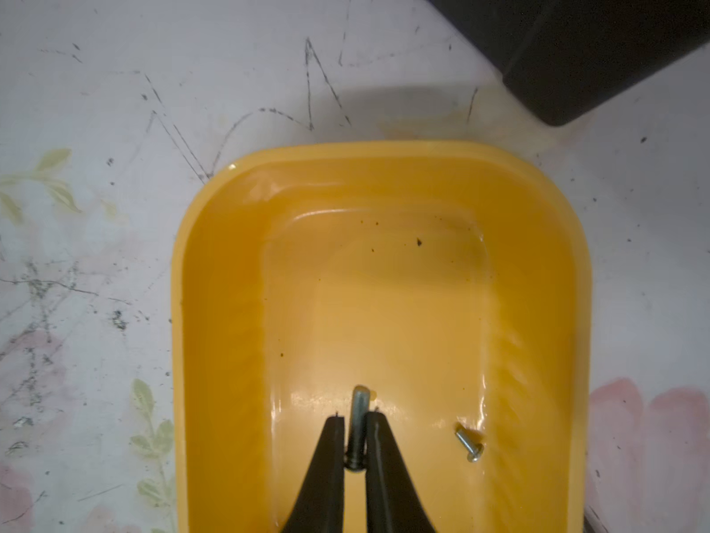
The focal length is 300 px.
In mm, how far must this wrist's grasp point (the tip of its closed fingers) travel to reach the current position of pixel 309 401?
102

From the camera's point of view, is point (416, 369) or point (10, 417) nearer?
point (416, 369)

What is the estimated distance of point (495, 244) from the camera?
16.5 cm

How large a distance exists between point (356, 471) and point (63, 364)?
0.804 ft

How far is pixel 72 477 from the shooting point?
8.55 inches

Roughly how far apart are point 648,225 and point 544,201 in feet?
0.355

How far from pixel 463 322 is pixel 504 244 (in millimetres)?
48

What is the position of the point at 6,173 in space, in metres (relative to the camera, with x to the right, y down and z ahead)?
(-0.247, -0.061, 0.206)

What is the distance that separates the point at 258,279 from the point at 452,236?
0.386 feet

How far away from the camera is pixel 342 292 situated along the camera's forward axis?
0.597ft

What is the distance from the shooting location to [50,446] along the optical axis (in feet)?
0.714

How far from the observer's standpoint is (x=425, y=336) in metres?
0.178

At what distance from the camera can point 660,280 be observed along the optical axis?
16.6 centimetres

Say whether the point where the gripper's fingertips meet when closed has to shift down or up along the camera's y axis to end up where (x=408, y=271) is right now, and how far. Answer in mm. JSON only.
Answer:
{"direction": "up", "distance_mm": 47}

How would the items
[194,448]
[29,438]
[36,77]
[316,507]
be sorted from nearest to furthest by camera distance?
1. [316,507]
2. [194,448]
3. [36,77]
4. [29,438]

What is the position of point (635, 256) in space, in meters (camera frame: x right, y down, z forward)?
(0.155, -0.005, 0.167)

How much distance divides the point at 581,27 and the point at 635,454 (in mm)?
207

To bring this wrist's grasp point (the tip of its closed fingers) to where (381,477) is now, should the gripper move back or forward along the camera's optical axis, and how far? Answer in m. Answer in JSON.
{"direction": "back", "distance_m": 0.026}

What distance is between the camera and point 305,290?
0.184 metres

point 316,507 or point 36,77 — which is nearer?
point 316,507

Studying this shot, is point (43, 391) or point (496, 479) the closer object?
point (496, 479)

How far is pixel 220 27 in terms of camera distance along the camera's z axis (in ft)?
0.599

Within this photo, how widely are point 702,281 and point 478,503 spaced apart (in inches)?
6.68

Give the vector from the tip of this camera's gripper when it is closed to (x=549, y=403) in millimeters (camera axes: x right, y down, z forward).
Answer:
(82, 4, 31)

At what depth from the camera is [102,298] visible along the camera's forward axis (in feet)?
0.672

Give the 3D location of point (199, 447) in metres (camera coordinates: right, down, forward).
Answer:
(-0.072, 0.077, 0.138)

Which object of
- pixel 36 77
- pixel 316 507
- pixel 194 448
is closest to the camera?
pixel 316 507
